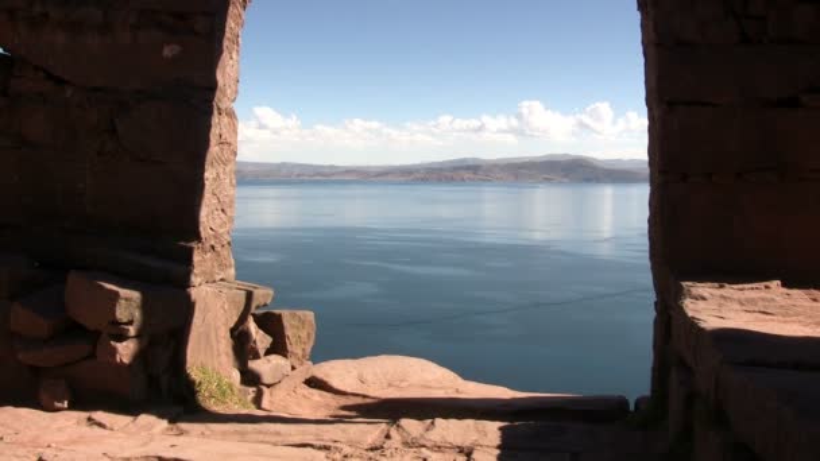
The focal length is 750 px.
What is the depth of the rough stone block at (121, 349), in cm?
479.3
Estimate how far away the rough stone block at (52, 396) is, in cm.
478.9
